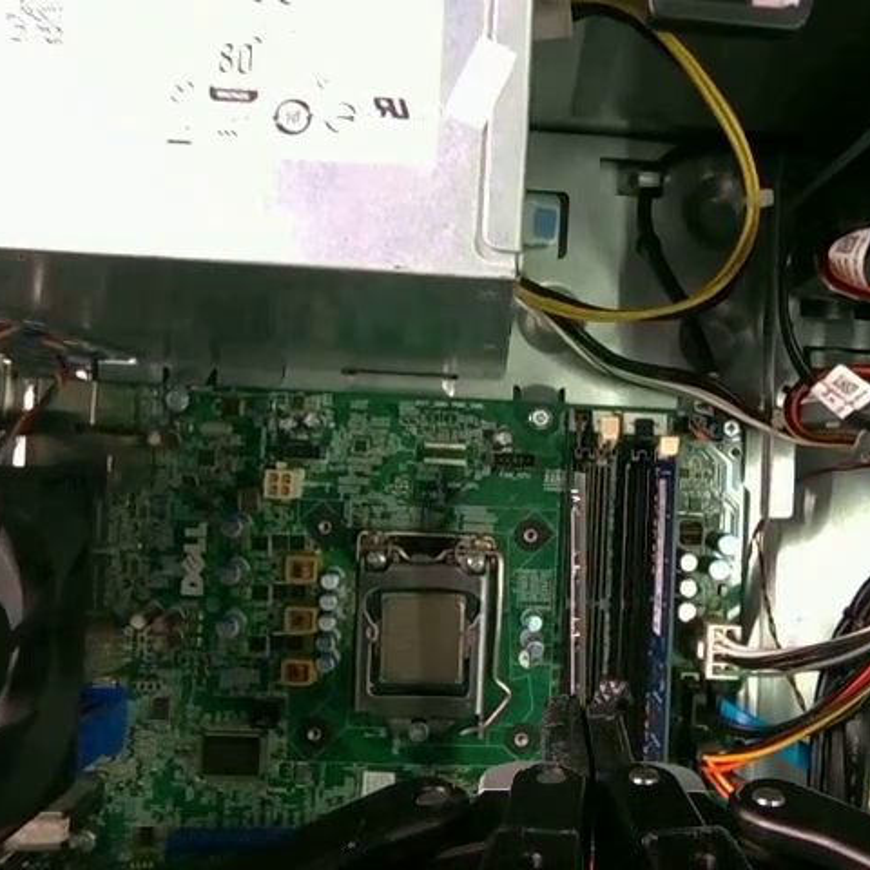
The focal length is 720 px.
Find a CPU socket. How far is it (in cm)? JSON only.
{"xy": [423, 584], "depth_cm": 25.9}
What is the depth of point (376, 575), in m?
0.26
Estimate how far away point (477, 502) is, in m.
0.27
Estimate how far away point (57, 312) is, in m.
0.18
